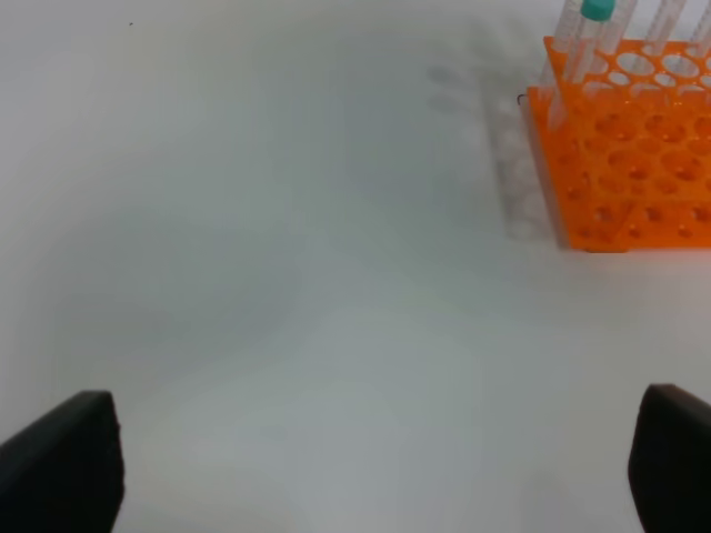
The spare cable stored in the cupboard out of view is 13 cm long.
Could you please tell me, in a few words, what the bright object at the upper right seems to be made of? Probably plastic
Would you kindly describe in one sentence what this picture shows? An orange rack holding several clear tubes, one with a teal cap, stands at the upper right of a pale, mostly empty surface, with two dark gripper tips at the lower edges.
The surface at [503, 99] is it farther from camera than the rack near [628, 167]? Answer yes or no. Yes
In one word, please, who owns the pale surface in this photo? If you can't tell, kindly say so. Unknown
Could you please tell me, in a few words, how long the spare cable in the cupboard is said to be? 13 cm
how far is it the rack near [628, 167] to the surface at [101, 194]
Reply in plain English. Best guess: 366 mm.
